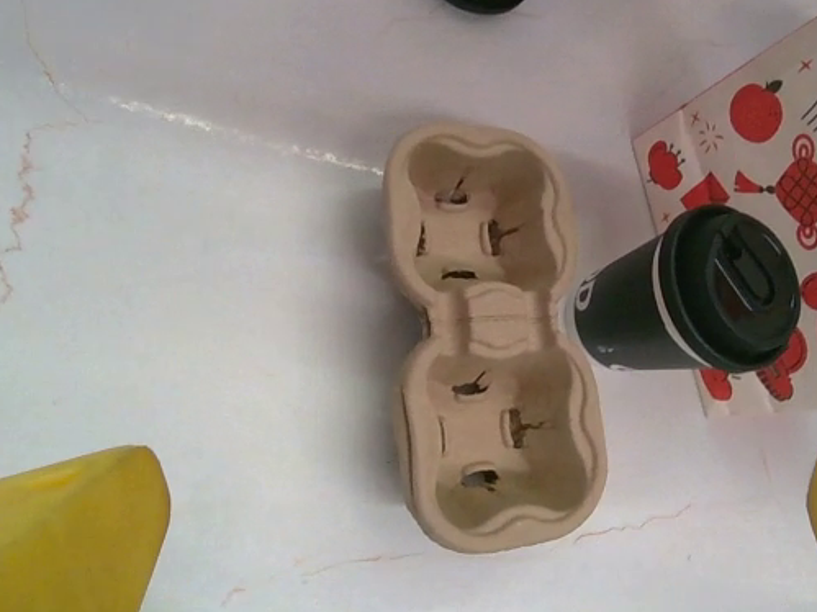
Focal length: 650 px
Horizontally speaking, is the flat carrier between the takeout coffee and the left edge of the image?

yes

If the picture were rotated 270 degrees clockwise, would the flat carrier appear above or below the takeout coffee?

below

